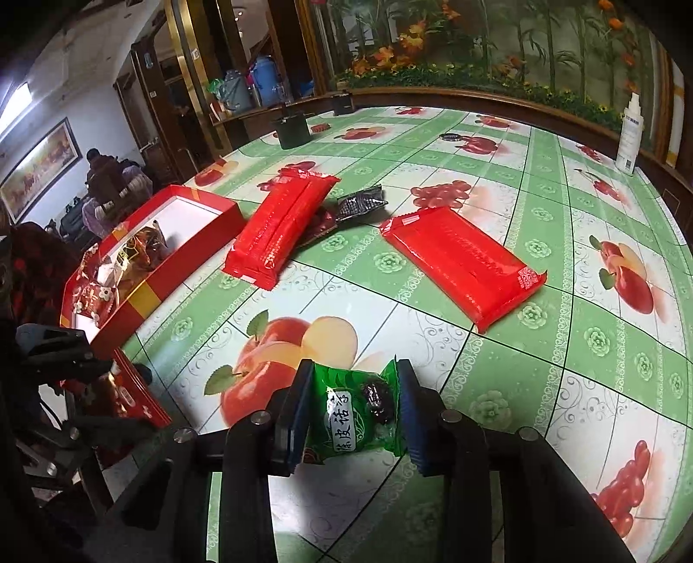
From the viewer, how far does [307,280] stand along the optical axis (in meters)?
0.182

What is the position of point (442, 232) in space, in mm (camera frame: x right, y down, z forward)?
(60, -44, 169)

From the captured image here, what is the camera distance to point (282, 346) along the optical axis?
15.1cm

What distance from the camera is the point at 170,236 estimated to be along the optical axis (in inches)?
10.79

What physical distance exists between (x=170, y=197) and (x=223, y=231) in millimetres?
256

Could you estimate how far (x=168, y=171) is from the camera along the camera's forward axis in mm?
2808

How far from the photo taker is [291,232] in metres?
0.192

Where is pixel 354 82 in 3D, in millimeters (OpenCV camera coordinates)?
(8, -1155, 1083)

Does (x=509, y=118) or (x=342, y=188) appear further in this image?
(x=509, y=118)

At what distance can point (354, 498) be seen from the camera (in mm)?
93

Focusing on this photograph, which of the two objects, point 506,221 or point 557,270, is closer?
point 557,270

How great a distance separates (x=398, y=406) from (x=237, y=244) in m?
0.176

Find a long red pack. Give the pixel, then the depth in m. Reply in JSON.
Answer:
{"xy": [277, 234], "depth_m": 0.190}

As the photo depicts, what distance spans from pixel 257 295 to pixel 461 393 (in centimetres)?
14.6

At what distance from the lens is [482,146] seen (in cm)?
31.0

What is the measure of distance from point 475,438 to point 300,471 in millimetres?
82

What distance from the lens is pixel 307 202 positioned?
19.9 cm

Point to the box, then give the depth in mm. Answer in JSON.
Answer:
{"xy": [191, 260], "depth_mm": 211}

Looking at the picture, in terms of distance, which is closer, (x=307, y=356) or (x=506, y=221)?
(x=307, y=356)
